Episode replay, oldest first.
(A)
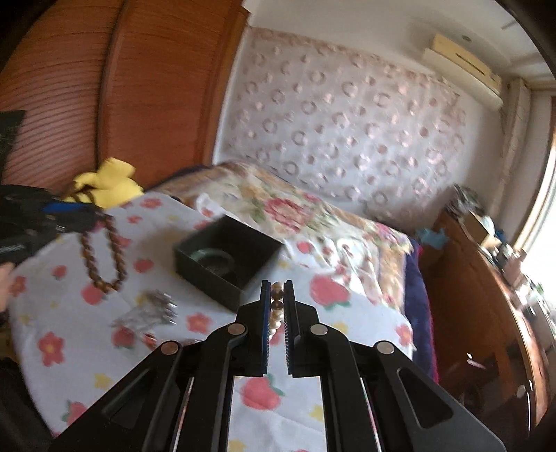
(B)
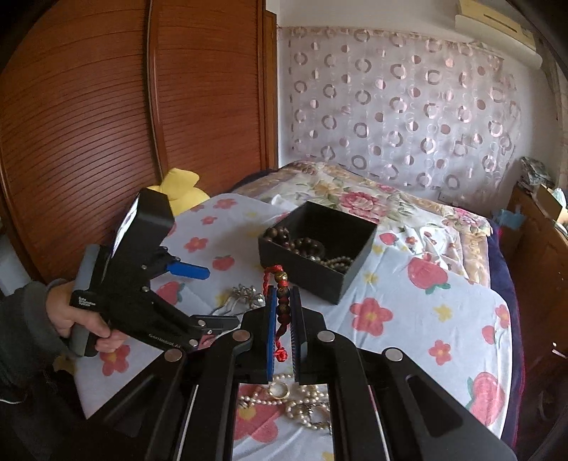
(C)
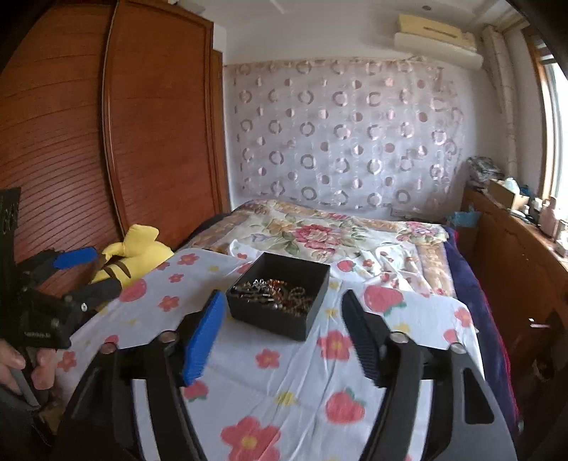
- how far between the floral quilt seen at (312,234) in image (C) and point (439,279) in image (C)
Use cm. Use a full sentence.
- The floral quilt seen at (312,234) in image (C) and point (439,279) in image (C) sit about 69.3cm from each other.
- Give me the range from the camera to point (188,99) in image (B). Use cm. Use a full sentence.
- By my estimate, point (188,99) in image (B) is 76.2cm from the camera.
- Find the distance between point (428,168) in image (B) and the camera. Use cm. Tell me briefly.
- Point (428,168) in image (B) lies at roughly 156.5cm from the camera.
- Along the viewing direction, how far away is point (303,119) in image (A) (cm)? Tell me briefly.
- Point (303,119) in image (A) lies at roughly 181.6cm from the camera.
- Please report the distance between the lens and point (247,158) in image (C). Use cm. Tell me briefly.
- The depth of point (247,158) in image (C) is 220.7cm.
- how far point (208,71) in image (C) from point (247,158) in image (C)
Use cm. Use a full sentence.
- In the real scene, point (208,71) in image (C) and point (247,158) in image (C) are separated by 121.9cm, point to point.
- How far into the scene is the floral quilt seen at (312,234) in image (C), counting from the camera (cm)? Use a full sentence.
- The distance from the camera to the floral quilt seen at (312,234) in image (C) comes out to 118.1cm.
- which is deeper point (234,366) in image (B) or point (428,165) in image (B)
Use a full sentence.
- Of the pair point (234,366) in image (B) and point (428,165) in image (B), the one farther out is point (428,165) in image (B).
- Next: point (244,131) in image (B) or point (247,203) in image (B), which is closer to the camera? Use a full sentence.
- Checking point (244,131) in image (B) against point (247,203) in image (B), the one with less depth is point (247,203) in image (B).
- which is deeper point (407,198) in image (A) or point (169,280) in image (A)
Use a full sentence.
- Of point (407,198) in image (A) and point (169,280) in image (A), the more remote from the camera is point (407,198) in image (A).
